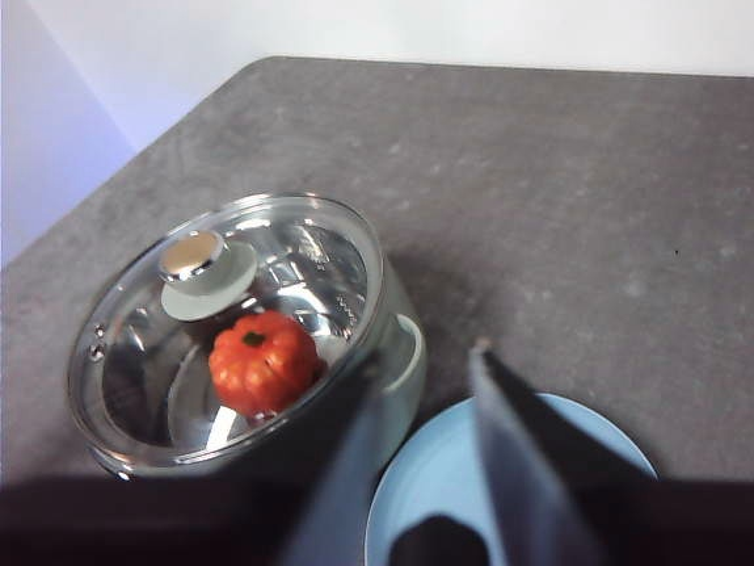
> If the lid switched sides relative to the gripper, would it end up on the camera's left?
no
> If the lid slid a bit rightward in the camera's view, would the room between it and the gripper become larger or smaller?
smaller
